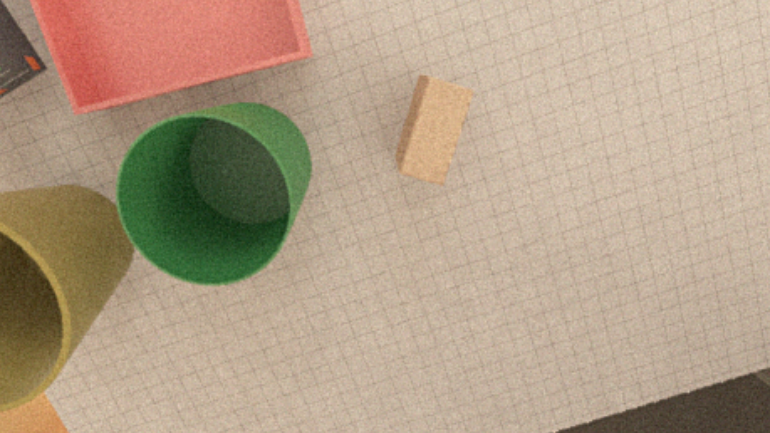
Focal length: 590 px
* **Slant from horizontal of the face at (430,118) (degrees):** 0
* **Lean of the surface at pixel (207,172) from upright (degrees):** 90
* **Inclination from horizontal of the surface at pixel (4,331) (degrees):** 82
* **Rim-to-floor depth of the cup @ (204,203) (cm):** 8.9
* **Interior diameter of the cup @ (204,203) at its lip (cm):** 6.4
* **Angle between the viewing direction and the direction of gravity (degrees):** 14
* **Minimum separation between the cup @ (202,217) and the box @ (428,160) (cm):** 4.3
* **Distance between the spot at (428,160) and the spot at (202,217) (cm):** 11.9
